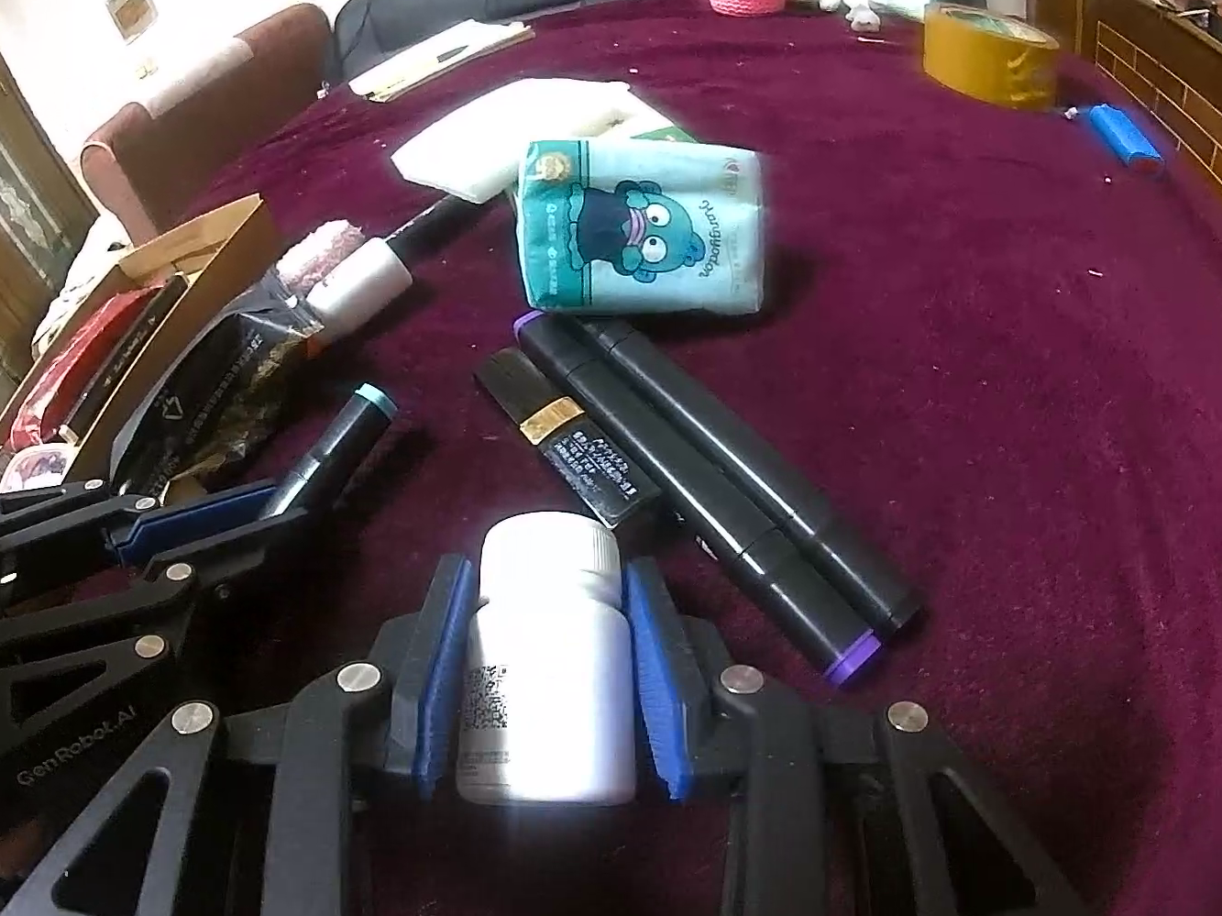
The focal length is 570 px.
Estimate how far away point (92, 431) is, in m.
0.20
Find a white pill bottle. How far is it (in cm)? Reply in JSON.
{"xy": [547, 654], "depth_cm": 9.3}
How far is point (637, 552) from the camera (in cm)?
13.4
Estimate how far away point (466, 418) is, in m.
0.19
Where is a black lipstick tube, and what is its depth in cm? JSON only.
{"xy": [569, 446], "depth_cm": 14.5}
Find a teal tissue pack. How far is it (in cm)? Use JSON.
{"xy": [640, 232], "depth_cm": 16.4}
